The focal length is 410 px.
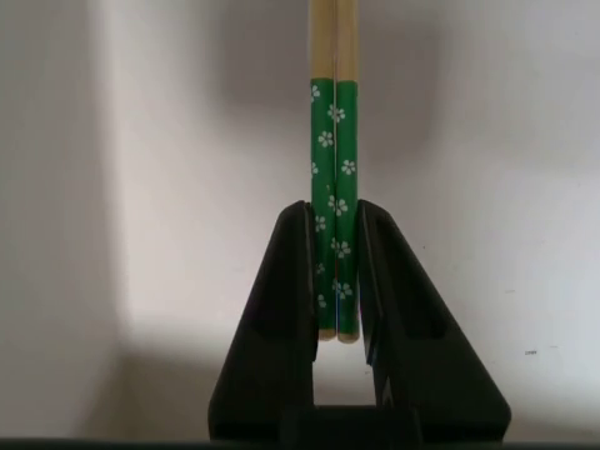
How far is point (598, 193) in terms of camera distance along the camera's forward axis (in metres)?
0.16

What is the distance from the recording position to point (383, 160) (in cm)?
16.9

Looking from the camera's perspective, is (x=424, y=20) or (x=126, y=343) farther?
(x=126, y=343)

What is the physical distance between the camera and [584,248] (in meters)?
0.17

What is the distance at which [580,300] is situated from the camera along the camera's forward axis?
0.565ft

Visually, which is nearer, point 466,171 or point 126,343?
point 466,171

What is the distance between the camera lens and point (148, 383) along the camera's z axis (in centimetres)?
23.7

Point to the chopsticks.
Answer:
(333, 163)

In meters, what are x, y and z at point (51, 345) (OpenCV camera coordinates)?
(-0.107, 0.052, 0.175)

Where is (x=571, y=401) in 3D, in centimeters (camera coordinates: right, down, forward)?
(12.8, 8.4, 19.0)

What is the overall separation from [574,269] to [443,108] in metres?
0.09

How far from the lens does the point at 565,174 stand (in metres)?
0.16

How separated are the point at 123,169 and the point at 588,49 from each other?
194mm

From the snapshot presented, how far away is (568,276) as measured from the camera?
170mm

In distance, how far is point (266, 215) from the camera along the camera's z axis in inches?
7.36

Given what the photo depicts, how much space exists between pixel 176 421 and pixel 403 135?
0.21m

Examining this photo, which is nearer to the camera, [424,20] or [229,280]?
[424,20]

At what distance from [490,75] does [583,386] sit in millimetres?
148
